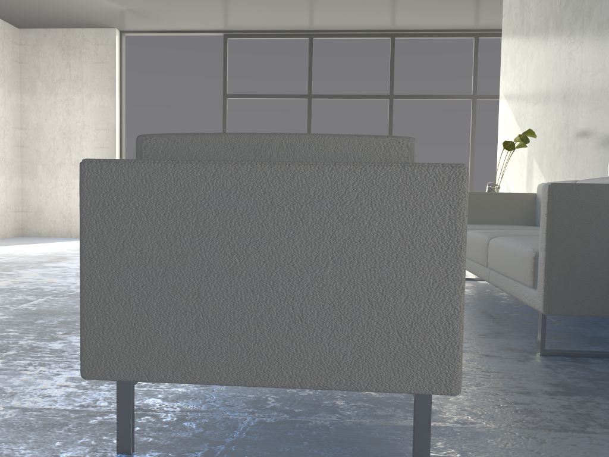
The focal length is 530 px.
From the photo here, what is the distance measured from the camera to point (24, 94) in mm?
6354

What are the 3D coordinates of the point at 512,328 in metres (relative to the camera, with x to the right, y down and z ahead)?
(0.87, 0.42, 2.20)

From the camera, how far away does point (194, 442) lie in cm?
113

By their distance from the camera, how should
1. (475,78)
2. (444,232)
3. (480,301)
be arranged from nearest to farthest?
(444,232) < (480,301) < (475,78)

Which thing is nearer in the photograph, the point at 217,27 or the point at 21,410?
the point at 21,410

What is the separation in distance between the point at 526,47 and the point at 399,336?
416 centimetres

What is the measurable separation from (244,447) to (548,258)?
3.89ft

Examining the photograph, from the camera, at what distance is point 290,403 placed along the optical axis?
1.35 metres

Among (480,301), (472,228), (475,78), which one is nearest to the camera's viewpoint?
(480,301)

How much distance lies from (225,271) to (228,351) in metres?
0.16

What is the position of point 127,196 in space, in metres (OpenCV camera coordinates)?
(-0.34, -0.06, 1.02)

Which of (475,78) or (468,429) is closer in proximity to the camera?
(468,429)

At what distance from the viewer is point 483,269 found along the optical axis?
2503 millimetres

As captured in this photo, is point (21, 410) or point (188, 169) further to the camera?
point (21, 410)

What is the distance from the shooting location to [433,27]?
6.01 m

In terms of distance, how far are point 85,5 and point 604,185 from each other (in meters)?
5.45

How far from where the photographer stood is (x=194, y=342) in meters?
1.02

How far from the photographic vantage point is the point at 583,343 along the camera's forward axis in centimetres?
198

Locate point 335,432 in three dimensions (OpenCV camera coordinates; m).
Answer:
(0.07, 0.46, 1.18)

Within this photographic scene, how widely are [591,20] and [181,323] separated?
3329mm

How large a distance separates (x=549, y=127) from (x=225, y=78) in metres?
3.85

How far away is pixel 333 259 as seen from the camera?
3.27 ft

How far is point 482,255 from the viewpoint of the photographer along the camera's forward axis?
8.09 feet
